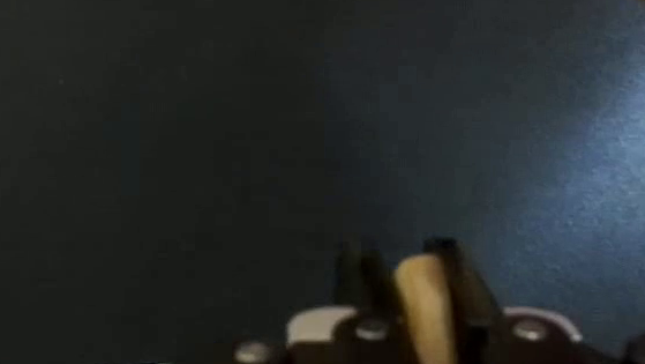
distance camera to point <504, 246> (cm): 42.9
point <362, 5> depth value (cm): 47.5
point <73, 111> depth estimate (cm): 51.0
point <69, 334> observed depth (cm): 48.2
